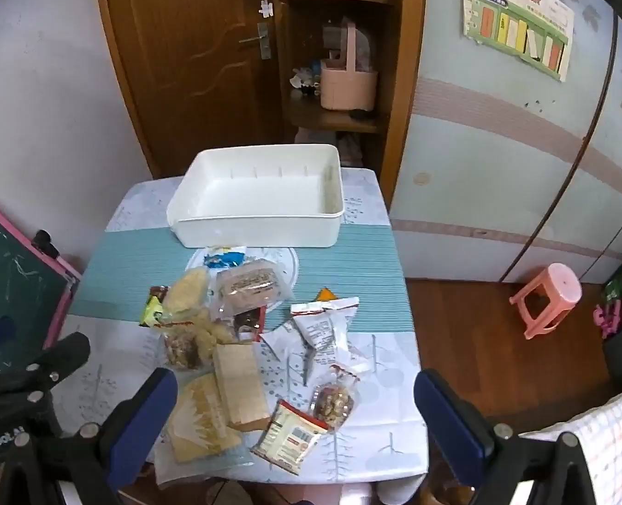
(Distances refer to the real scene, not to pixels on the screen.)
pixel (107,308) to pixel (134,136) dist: 52.5 inches.
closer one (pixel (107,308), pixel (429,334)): Pixel (107,308).
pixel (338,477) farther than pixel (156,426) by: 7.4 inches.
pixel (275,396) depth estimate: 13.4 inches.
